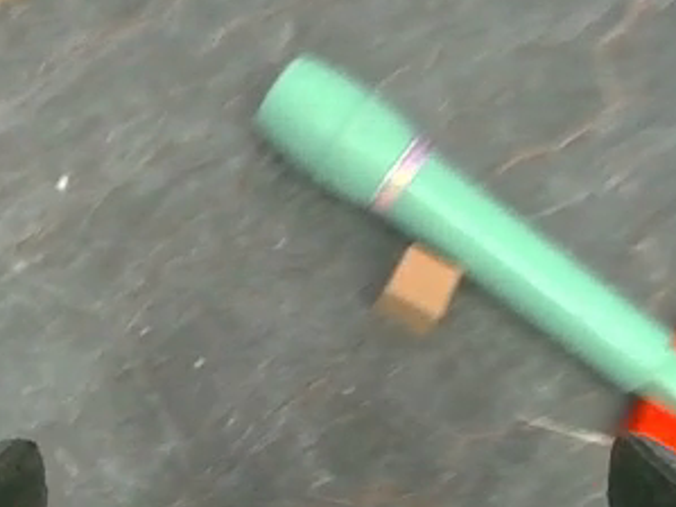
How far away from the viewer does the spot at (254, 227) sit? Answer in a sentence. In this image, the depth of the spot at (254, 227) is roughly 16.9 inches.
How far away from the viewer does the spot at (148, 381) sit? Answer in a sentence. In this image, the depth of the spot at (148, 381) is roughly 15.5 inches.
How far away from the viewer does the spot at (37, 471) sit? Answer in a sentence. In this image, the depth of the spot at (37, 471) is roughly 5.7 inches.
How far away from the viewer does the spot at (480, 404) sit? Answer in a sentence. In this image, the depth of the spot at (480, 404) is roughly 16.5 inches.
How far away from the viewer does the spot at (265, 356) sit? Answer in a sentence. In this image, the depth of the spot at (265, 356) is roughly 16.0 inches.
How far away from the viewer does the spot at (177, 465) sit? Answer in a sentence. In this image, the depth of the spot at (177, 465) is roughly 15.0 inches.
